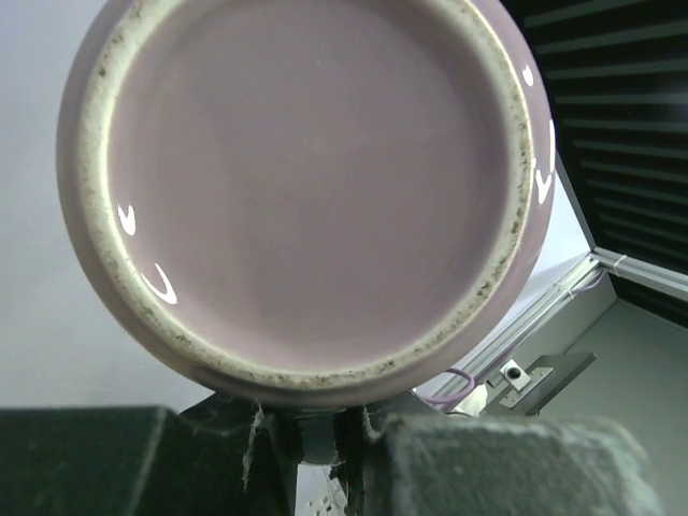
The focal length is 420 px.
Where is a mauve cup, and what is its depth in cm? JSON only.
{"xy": [306, 188], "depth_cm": 8.5}
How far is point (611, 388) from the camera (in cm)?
281.8
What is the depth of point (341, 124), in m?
0.085
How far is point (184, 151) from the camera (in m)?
0.084
